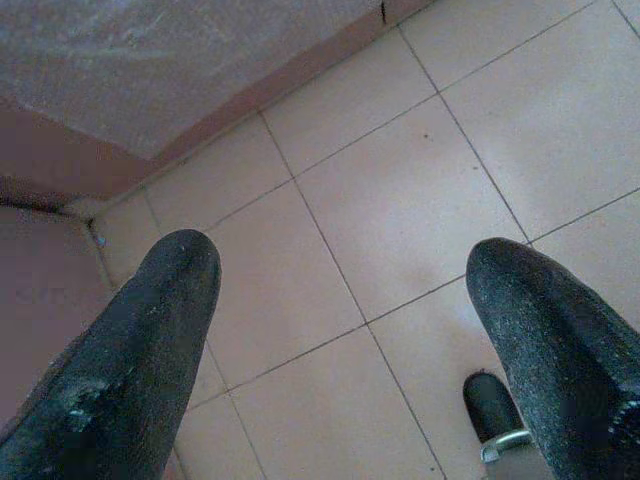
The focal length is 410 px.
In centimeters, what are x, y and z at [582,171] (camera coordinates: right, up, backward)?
(41.3, 10.8, -62.6)

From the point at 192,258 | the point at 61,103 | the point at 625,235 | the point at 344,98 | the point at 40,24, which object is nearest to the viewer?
the point at 192,258

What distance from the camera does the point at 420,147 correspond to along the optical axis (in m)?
0.691

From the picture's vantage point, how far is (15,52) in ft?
1.295

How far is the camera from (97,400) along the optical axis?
55 millimetres

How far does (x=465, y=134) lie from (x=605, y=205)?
0.241 meters

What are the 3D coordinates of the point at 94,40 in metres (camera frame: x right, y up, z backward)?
(-0.242, 0.212, -0.422)

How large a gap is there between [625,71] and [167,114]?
708 mm

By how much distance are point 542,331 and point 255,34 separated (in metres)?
0.552

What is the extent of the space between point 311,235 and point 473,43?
0.435 m

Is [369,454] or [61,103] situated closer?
[61,103]

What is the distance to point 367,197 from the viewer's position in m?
0.711

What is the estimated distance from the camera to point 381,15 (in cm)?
64.8

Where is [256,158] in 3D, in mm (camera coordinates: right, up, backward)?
(-126, 156, -772)

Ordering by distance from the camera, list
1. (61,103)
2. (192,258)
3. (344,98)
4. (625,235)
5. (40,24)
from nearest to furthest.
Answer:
1. (192,258)
2. (40,24)
3. (61,103)
4. (625,235)
5. (344,98)

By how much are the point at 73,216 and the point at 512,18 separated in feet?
2.939

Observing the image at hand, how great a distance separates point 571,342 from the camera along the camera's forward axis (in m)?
0.064

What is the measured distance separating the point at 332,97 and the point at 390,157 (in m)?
0.159

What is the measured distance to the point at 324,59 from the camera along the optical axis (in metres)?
0.689

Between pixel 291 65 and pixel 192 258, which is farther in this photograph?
pixel 291 65

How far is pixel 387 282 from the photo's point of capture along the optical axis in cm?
69.0

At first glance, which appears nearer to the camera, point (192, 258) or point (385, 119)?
point (192, 258)

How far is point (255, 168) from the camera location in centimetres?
77.1
